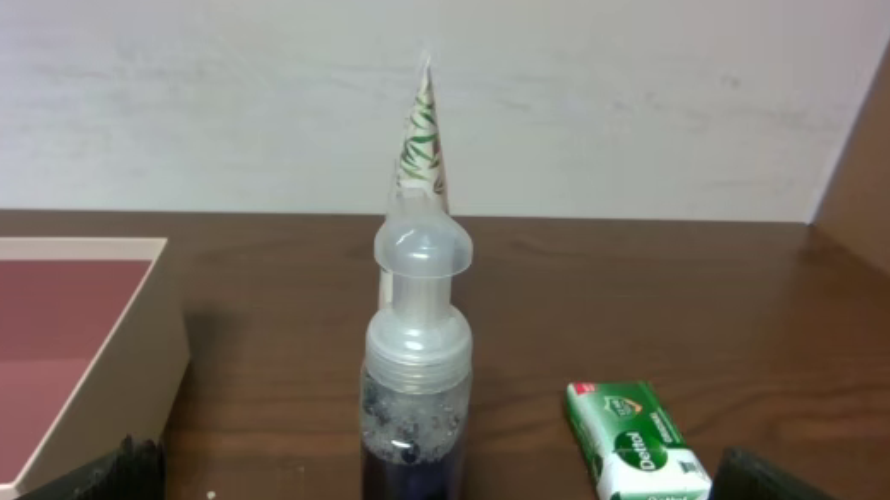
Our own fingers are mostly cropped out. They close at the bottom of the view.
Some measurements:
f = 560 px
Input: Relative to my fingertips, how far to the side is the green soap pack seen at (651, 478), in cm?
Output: right 10.9 centimeters
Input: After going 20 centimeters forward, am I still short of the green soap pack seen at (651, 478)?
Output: no
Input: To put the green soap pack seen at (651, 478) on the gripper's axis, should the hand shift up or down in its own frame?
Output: down
